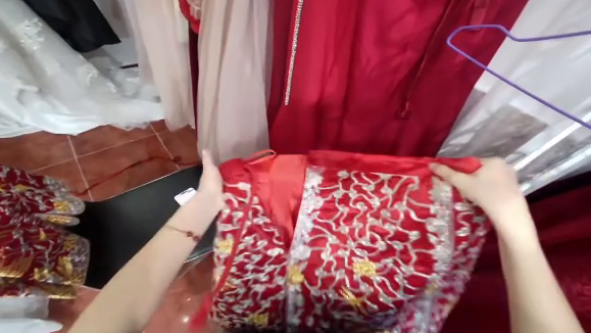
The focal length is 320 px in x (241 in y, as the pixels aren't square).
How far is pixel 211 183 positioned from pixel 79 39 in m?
1.48

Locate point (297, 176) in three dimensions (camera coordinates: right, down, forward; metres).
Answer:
(0.004, 0.016, 0.544)

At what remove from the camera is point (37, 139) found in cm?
189.4

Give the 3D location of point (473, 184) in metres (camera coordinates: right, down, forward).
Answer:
(0.197, 0.023, 0.364)

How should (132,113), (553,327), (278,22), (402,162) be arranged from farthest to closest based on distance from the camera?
(132,113) > (278,22) > (402,162) > (553,327)

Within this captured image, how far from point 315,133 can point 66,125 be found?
1629 millimetres

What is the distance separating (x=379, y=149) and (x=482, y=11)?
0.46 metres

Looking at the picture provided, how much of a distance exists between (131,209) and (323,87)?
0.85m

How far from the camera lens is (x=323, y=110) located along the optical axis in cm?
71.6

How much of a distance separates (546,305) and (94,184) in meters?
1.81

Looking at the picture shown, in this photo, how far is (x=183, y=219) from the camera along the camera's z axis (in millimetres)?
441

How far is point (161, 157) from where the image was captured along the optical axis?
1.76m

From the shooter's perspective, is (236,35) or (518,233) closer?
(518,233)

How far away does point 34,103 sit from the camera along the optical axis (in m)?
1.57

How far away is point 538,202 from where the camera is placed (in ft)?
2.27

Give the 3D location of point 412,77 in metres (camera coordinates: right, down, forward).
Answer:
(0.222, -0.224, 0.577)

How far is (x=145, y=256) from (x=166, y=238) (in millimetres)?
31

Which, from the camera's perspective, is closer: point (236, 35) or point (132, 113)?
point (236, 35)

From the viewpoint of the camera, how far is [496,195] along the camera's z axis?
13.75 inches

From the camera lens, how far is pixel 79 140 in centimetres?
190.8

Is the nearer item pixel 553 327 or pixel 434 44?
pixel 553 327

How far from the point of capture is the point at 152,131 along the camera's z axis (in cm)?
185.1

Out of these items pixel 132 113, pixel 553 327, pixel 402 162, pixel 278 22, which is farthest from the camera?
pixel 132 113
